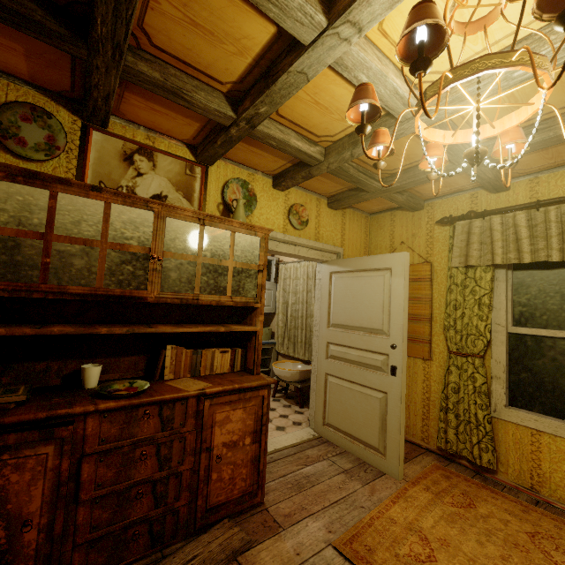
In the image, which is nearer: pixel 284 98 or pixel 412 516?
pixel 284 98

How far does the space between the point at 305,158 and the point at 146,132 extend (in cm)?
133

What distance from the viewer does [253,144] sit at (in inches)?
96.5

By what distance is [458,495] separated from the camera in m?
2.42

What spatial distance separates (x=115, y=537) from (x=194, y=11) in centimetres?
281

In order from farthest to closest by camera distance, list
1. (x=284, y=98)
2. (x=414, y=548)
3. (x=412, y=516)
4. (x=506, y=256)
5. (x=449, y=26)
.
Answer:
(x=506, y=256), (x=412, y=516), (x=414, y=548), (x=284, y=98), (x=449, y=26)

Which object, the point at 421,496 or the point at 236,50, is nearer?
the point at 236,50

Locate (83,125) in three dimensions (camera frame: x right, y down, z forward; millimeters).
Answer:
(-1440, -1133, 2043)

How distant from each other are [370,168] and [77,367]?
9.62ft

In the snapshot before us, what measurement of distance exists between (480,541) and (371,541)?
77 centimetres

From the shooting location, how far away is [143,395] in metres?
1.74

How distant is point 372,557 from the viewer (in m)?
1.77

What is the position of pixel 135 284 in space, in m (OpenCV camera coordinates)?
(-0.92, 0.01, 1.77)

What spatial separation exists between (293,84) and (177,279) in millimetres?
1409

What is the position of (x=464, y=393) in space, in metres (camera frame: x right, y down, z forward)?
(1.84, 1.12, 2.86)

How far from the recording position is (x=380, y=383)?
2783mm

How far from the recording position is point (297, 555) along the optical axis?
1771mm

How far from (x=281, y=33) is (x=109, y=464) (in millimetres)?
2484

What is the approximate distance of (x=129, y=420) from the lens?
5.48ft

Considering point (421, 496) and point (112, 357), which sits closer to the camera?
point (112, 357)

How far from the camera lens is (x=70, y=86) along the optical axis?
1887 millimetres

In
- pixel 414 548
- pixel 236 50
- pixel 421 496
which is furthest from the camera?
pixel 421 496

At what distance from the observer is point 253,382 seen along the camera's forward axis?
2.15m
